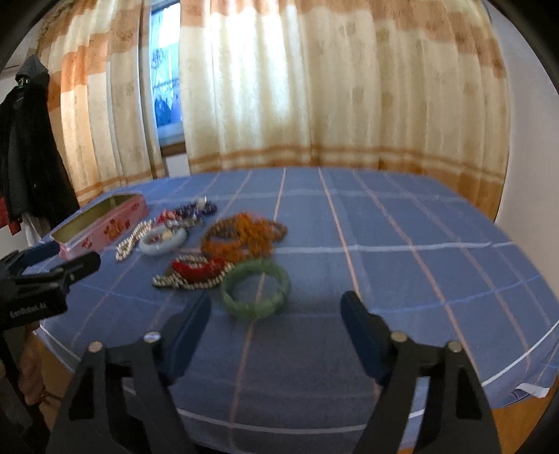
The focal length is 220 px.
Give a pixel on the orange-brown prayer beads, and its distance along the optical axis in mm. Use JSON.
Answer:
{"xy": [245, 234], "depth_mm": 260}

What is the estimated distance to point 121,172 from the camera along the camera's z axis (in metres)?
0.863

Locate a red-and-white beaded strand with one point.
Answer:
[196,272]

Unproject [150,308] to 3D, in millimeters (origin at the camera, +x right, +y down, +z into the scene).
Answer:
(-119, 69, 176)

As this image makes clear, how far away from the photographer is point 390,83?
64.8 cm

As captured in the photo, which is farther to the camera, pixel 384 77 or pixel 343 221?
pixel 384 77

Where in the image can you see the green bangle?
(257, 293)

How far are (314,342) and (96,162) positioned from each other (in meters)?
1.345

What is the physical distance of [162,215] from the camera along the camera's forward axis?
29.7 centimetres

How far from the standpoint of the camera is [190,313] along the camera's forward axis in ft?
0.283

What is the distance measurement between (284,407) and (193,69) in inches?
41.89

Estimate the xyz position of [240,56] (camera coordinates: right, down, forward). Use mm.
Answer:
(-132, -743, 629)

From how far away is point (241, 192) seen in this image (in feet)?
1.428

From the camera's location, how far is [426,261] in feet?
0.668

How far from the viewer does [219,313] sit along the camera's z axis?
0.172 meters

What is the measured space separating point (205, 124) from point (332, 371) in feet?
3.237

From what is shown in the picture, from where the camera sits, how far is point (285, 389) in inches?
4.37

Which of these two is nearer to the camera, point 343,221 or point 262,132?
point 343,221

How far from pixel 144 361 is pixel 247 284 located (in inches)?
5.84

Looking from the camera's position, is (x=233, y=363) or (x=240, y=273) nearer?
(x=233, y=363)
